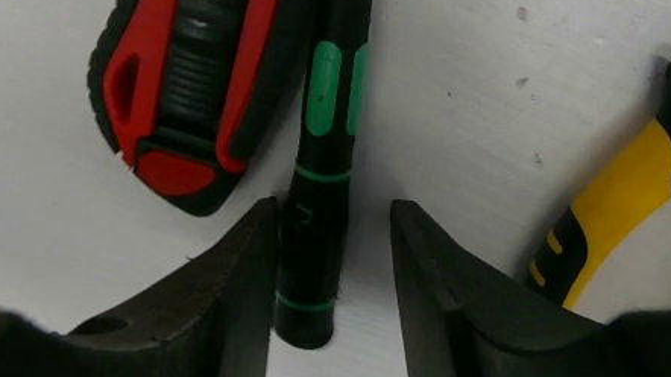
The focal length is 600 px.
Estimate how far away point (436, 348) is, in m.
0.092
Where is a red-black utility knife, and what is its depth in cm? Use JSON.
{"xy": [196, 53], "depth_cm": 11.9}
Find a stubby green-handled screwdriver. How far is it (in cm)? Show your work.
Position in the image: (318, 199)
Opposite edges: (312, 50), (366, 57)
Size in pixels = √((366 - 312)² + (57 - 50)²) = 54 px
Actual size ≈ 1.2 cm
Distance from the camera = focal length × actual size / size in pixels = 600 × 1.2 / 54 = 13.3 cm
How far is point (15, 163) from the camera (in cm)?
15.4
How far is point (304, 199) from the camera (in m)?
0.136
